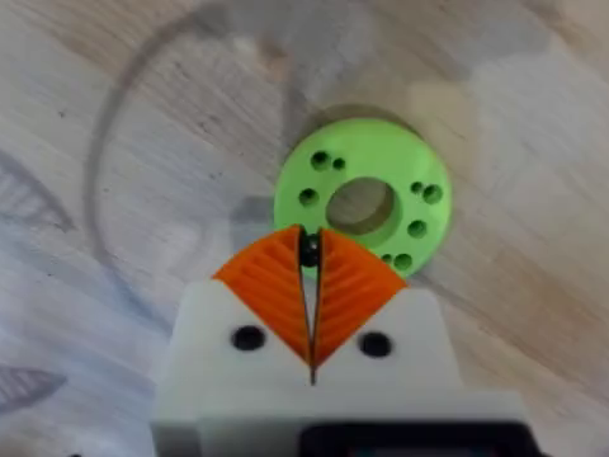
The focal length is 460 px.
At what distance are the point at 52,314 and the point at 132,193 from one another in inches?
3.52

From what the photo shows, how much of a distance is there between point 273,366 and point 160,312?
0.16 metres

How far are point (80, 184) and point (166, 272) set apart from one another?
64mm

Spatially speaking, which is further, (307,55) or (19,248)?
(19,248)

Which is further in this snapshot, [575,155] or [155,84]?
[575,155]

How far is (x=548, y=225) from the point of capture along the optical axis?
0.26 metres

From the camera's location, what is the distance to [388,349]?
139 mm

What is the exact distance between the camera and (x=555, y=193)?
0.25 m

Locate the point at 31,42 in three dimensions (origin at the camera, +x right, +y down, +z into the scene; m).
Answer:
(-0.124, -0.084, 0.208)

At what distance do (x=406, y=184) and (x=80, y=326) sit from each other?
0.653 feet

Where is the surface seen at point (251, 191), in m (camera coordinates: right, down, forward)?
(-0.027, -0.020, 0.241)

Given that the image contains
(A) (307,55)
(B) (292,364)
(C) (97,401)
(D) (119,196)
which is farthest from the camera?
(C) (97,401)

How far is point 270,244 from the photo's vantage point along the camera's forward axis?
0.18m

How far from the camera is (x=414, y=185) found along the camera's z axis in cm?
23.1

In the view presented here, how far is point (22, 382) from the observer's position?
279 millimetres

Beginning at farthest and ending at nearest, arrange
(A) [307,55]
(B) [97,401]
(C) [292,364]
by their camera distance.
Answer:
(B) [97,401] → (A) [307,55] → (C) [292,364]

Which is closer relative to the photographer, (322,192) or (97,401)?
(322,192)

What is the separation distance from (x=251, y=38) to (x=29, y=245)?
0.16 metres

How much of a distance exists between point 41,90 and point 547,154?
0.832 ft

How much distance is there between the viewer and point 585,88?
0.23 meters

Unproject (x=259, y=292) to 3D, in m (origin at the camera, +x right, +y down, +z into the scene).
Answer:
(-0.016, 0.023, 0.163)

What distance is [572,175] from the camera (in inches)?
9.79

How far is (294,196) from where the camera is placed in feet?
0.73
